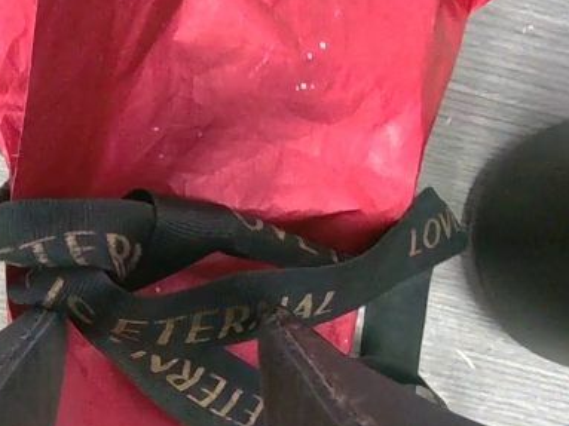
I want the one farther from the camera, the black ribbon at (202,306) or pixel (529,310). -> pixel (529,310)
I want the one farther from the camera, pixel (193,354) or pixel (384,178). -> pixel (384,178)
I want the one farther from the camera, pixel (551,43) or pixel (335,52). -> pixel (551,43)
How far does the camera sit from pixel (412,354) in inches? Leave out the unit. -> 10.8
